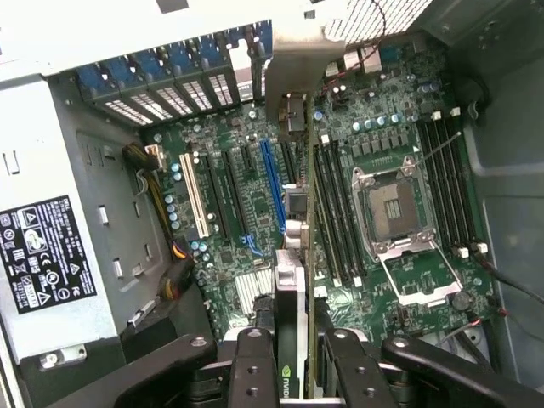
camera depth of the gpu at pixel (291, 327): 13 cm
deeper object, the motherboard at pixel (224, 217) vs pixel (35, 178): The motherboard at pixel (224, 217)
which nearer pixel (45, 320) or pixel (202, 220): Pixel (45, 320)
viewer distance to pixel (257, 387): 8 cm
